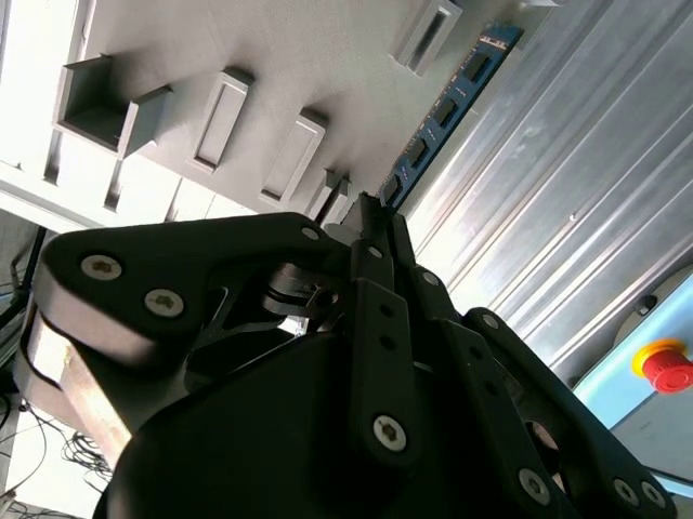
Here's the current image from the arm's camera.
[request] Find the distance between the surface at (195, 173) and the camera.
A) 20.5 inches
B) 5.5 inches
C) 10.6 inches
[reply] C
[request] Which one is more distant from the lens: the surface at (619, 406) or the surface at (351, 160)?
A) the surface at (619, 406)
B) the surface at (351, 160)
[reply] A
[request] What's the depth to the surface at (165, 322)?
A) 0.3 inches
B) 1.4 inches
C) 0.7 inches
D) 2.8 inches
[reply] D
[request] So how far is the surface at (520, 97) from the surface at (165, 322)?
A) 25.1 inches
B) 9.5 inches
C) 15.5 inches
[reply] B
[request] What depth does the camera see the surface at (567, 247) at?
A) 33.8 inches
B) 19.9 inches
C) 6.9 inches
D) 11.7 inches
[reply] D
